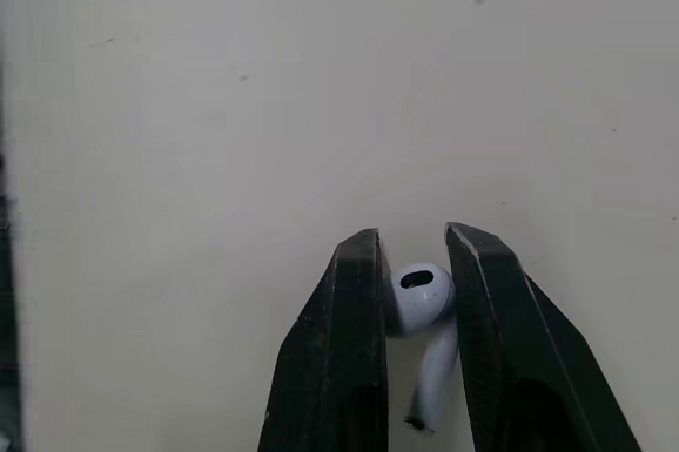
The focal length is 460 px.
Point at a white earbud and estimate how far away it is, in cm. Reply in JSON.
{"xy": [421, 296], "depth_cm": 8.4}
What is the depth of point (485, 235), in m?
0.087
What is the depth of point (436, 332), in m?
0.088
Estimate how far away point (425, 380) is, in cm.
8.5
